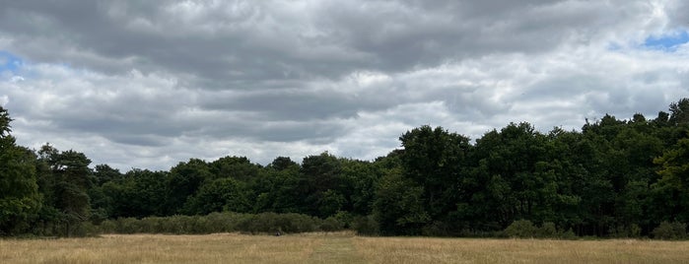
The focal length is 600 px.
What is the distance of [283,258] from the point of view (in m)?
25.9

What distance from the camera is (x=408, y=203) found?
224 feet

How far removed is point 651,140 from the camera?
2655 inches

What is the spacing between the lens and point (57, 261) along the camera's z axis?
2314 cm

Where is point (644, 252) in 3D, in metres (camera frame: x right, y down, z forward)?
(14.77, 5.95, 29.58)

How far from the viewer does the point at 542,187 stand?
6538cm

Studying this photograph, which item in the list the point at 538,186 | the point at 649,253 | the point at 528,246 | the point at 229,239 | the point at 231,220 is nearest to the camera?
the point at 649,253

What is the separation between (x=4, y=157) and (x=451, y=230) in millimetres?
46855

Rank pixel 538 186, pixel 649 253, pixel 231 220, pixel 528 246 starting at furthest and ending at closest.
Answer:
pixel 231 220, pixel 538 186, pixel 528 246, pixel 649 253

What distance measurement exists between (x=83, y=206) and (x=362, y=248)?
4741 cm

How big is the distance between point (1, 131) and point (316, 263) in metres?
47.7

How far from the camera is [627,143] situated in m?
70.6

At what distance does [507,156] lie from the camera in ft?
223

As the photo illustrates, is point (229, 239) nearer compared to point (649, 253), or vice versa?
point (649, 253)

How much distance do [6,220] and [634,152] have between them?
66.9 m

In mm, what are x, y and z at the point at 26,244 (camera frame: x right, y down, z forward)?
(-19717, 6989, 37156)

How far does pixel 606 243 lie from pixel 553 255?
48.5 ft

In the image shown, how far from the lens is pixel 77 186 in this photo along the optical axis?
68.6m

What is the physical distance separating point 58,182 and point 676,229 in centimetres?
6407

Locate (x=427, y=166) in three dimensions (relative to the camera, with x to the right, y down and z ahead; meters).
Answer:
(9.92, 4.19, 71.88)

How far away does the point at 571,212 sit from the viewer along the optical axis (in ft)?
215

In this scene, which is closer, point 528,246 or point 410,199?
point 528,246

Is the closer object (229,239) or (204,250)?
(204,250)
